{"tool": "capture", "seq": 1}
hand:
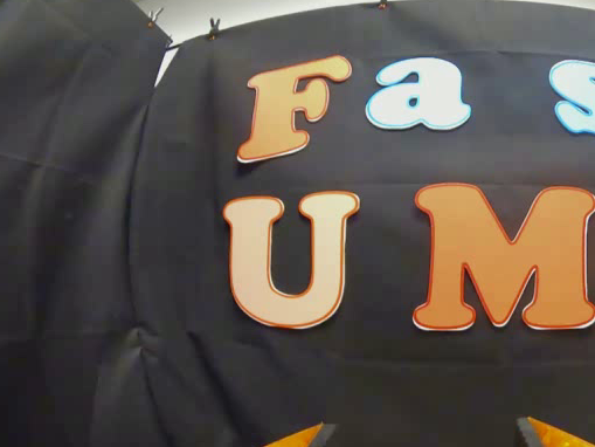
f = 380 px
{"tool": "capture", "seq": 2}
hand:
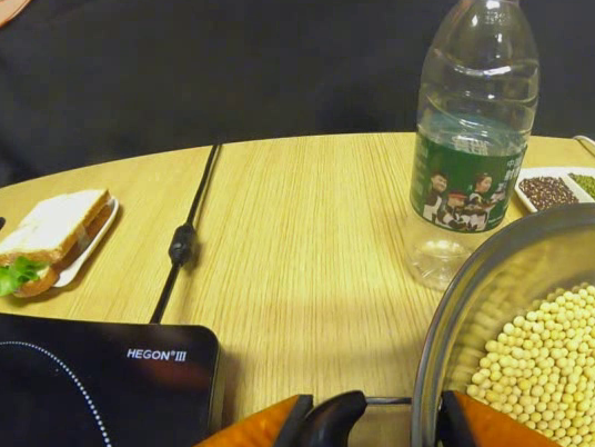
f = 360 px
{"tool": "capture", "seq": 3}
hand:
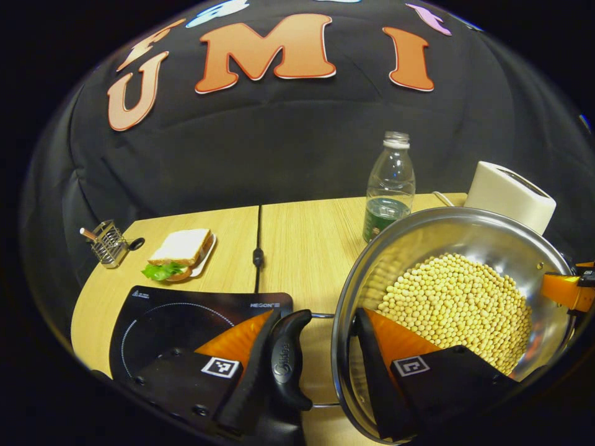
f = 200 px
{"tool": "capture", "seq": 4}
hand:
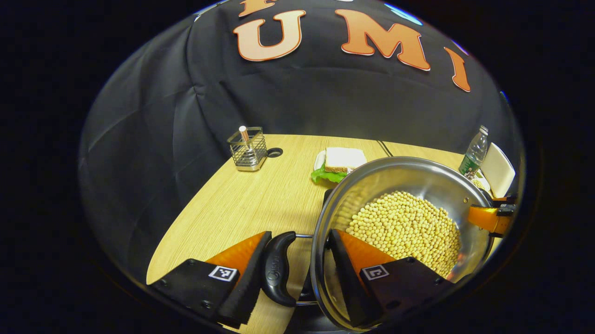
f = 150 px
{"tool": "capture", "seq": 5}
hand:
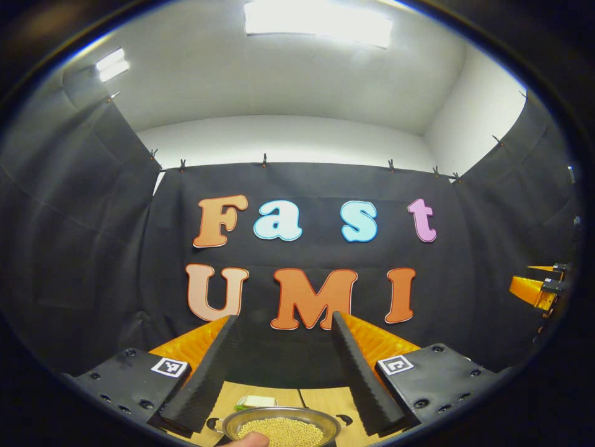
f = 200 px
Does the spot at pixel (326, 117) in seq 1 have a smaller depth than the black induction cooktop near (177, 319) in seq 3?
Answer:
No
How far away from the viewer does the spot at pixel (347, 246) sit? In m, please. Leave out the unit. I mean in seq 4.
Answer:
0.102
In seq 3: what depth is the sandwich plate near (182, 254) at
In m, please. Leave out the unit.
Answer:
0.305
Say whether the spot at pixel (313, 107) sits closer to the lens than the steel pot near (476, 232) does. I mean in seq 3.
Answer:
No
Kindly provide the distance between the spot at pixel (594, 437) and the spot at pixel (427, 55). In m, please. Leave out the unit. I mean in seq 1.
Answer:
1.006
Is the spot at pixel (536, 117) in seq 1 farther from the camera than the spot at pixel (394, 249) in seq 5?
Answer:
No
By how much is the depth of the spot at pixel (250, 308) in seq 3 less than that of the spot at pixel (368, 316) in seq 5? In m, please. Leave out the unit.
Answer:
0.435
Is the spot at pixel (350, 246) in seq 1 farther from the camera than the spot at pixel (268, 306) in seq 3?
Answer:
Yes
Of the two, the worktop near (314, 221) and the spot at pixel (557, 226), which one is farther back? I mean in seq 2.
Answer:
worktop near (314, 221)
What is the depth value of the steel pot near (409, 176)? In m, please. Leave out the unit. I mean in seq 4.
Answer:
0.186
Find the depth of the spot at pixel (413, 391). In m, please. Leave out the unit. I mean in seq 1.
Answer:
0.598
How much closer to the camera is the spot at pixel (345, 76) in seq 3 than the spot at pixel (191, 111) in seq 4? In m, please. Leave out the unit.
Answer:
0.203
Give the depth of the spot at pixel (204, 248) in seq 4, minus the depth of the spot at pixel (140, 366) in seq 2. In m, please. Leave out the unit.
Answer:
0.071
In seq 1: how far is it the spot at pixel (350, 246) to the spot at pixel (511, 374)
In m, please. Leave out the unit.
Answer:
0.404
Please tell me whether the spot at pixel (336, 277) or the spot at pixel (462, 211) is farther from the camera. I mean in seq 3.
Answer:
spot at pixel (336, 277)
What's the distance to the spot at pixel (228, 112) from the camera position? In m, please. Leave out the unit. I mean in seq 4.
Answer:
0.576
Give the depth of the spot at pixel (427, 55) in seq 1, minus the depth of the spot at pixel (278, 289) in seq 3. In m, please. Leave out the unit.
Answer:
0.443
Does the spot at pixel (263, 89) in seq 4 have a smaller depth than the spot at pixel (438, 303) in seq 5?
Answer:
Yes
